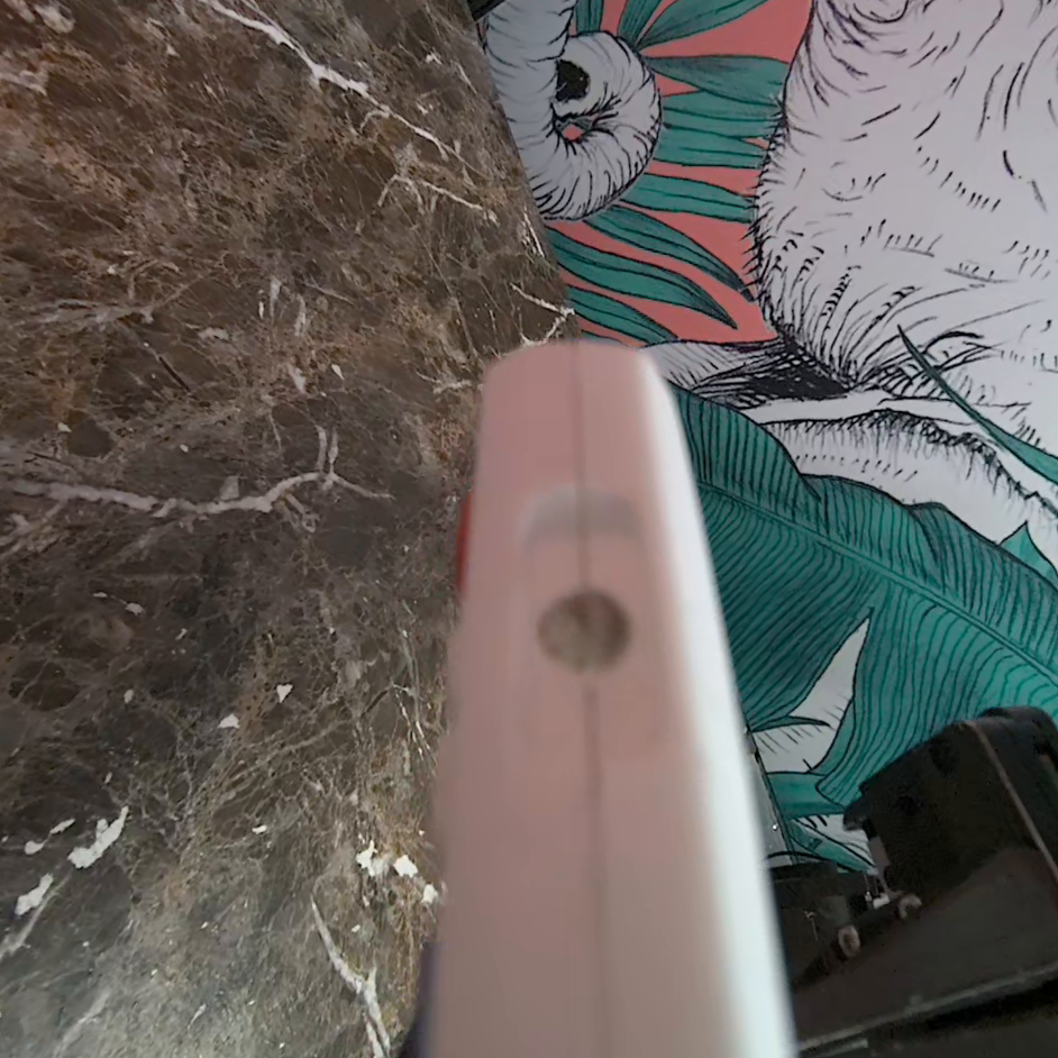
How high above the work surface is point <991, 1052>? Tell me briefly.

Point <991, 1052> is 245 mm above the work surface.

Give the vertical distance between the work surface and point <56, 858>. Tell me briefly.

Measured up from the work surface, point <56, 858> is at 0 mm.

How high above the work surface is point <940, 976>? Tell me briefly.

Measured up from the work surface, point <940, 976> is at 240 mm.

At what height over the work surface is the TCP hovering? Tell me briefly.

The tool tip's height over the work surface is 209 mm.

